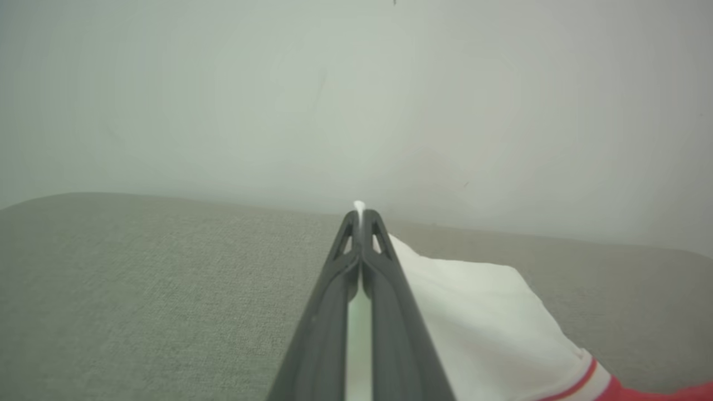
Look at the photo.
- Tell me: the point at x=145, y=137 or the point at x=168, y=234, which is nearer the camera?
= point at x=168, y=234
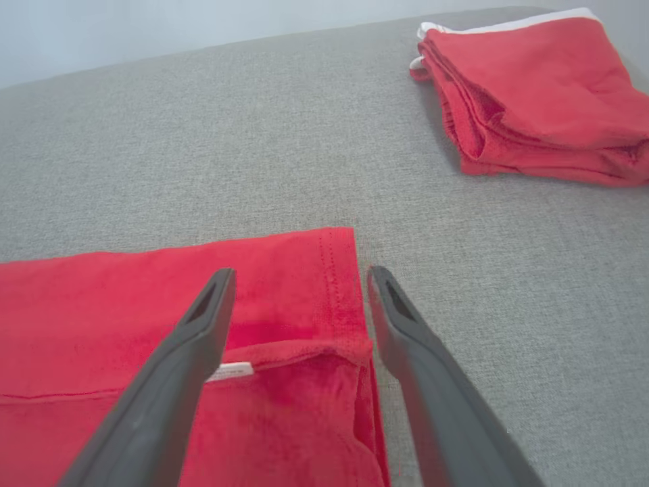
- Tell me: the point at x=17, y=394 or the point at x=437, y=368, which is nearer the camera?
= point at x=437, y=368
